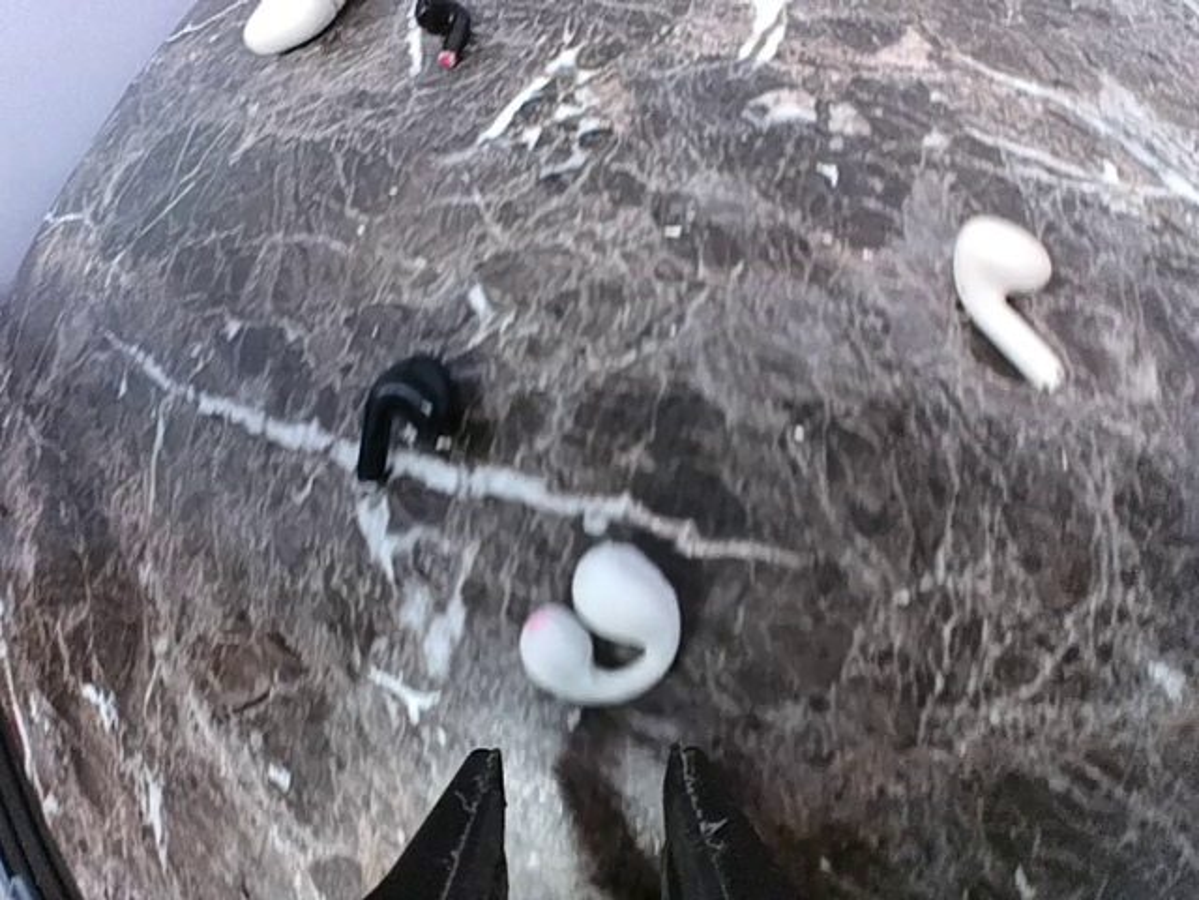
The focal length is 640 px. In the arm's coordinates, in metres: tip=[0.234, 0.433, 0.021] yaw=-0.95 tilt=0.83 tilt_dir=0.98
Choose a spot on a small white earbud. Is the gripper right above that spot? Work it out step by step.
Small white earbud: at (281, 27)
Going straight down, the gripper lands at: (605, 767)
Offset right in the image ≈ -0.134 m
Offset up in the image ≈ 0.258 m
Image right, in the arm's axes = (cos(yaw), sin(yaw)) = (cos(-0.95), sin(-0.95)) = (0.582, -0.813)
Image up, in the arm's axes = (-sin(yaw), cos(yaw)) = (0.813, 0.582)
Move = offset right × image right + offset up × image up = -0.134 × (0.582, -0.813) + 0.258 × (0.813, 0.582) = (0.132, 0.259) m
New position = tip + move = (0.234, 0.433) + (0.132, 0.259) = (0.366, 0.692) m
Distance to move = √(0.132² + 0.259²) = 0.291 m
Lined up (within 0.02 m)? 0.291 ≥ 0.02, so no
